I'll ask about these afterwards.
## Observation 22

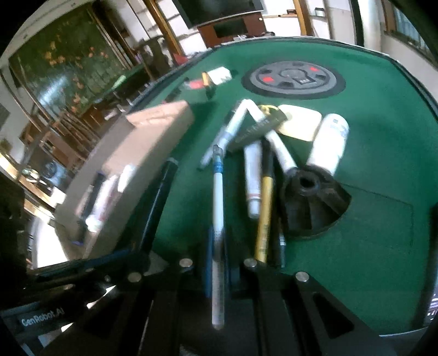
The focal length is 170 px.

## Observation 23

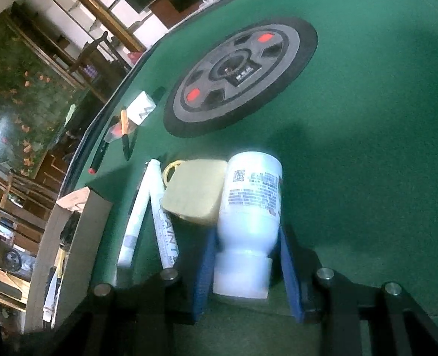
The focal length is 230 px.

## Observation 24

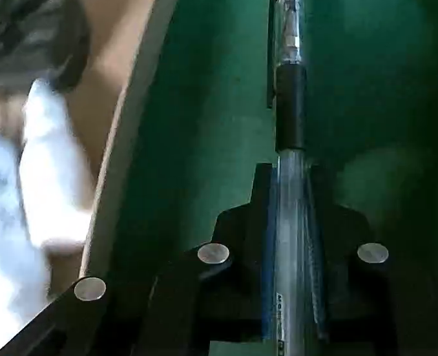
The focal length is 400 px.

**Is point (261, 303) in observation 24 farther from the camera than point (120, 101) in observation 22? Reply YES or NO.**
NO

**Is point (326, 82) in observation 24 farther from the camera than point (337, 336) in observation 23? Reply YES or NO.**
YES

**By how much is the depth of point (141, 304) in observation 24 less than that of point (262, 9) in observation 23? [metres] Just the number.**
0.256

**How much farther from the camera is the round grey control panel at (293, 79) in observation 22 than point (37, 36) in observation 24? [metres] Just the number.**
0.120

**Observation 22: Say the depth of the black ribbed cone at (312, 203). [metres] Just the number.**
0.118

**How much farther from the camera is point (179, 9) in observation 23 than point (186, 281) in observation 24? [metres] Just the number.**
2.016

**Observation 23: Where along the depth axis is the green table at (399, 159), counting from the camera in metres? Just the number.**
0.104

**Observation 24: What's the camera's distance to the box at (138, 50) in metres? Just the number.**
0.120

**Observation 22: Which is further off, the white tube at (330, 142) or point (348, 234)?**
white tube at (330, 142)

